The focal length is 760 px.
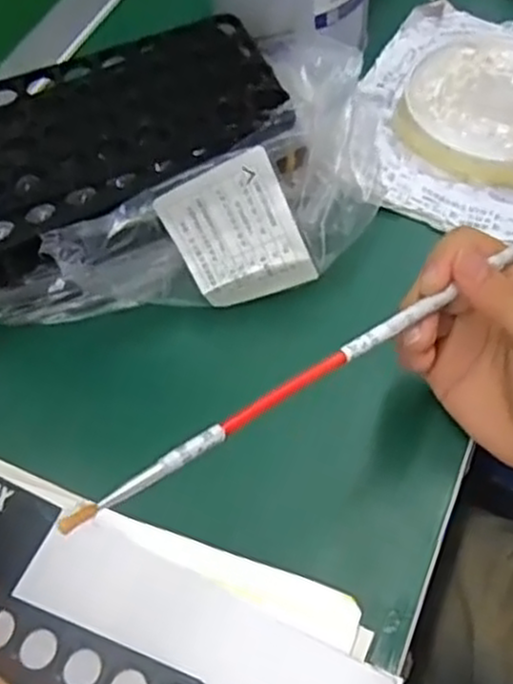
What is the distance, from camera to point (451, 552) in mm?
546

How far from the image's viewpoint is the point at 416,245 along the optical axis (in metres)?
0.43

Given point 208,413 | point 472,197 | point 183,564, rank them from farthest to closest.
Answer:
1. point 472,197
2. point 208,413
3. point 183,564

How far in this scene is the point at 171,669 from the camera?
1.034 feet

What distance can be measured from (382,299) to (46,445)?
195 millimetres

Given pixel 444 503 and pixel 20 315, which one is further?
pixel 20 315

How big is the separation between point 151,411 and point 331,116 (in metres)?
0.18

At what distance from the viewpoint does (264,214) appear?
1.270ft

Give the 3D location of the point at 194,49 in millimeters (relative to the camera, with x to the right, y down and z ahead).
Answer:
(-34, -162, 425)

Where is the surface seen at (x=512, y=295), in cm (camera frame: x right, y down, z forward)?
(10.6, -1.9, 30.9)

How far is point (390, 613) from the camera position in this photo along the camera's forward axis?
32.7cm

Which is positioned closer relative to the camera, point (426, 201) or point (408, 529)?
point (408, 529)

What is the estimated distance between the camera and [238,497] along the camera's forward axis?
0.37 metres

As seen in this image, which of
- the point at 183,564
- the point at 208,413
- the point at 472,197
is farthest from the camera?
the point at 472,197

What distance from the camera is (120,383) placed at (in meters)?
0.41

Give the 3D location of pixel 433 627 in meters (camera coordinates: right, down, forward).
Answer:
(0.126, 0.203, 0.531)

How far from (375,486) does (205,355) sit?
116mm

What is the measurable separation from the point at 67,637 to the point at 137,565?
4.0 cm

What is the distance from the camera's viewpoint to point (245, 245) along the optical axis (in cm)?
39.4

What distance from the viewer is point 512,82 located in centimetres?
48.1

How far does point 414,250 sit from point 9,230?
0.714 ft

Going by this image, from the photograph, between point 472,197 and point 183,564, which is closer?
point 183,564
